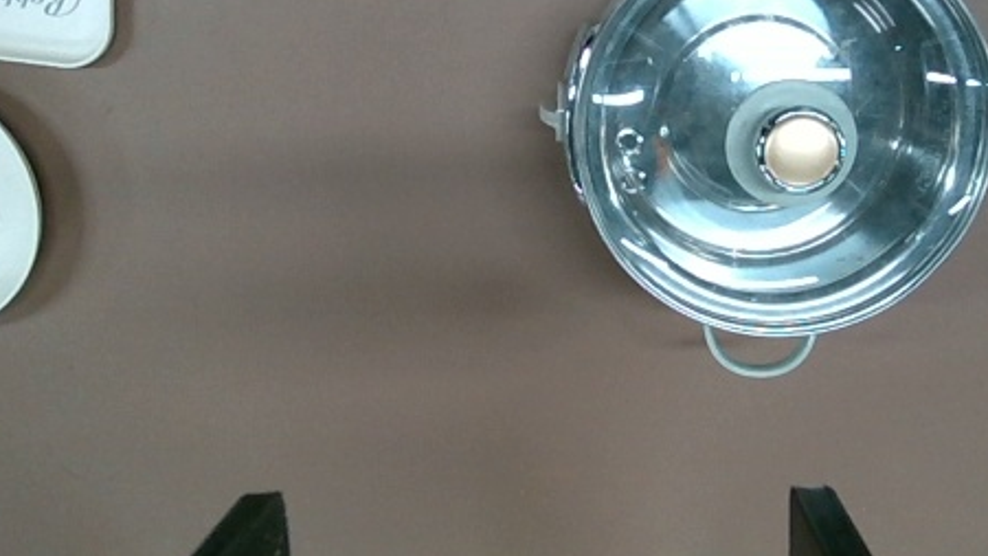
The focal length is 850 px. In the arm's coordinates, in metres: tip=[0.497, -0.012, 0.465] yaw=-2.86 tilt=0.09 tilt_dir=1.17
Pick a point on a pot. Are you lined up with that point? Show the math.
Pot: at (773, 119)
Going straight down, the gripper lands at: (606, 185)
Gap right in the image ~ 0.090 m
Gap up in the image ~ 0.044 m
Image right, in the arm's axes = (cos(yaw), sin(yaw)) = (cos(-2.86), sin(-2.86)) = (-0.961, -0.278)
Image up, in the arm's axes = (-sin(yaw), cos(yaw)) = (0.278, -0.961)
Move = gap right * image right + gap up * image up = 0.090 * (-0.961, -0.278) + 0.044 * (0.278, -0.961) = (-0.074, -0.067) m
Target = tip + move = (0.497, -0.012) + (-0.074, -0.067) = (0.423, -0.079) m
Distance to move = sqrt((-0.074)**2 + (-0.067)**2) = 0.100 m
Lined up (within 0.02 m)? 0.100 >= 0.02, so no
